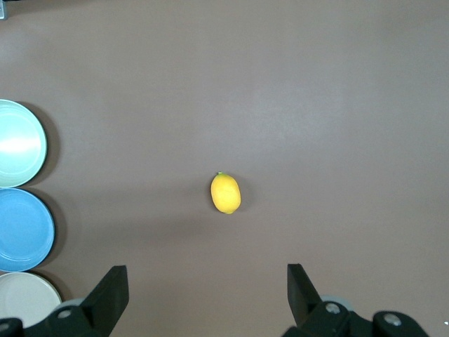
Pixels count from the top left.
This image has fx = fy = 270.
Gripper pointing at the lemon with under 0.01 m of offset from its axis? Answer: No.
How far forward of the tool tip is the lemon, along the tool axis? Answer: 0.403 m.
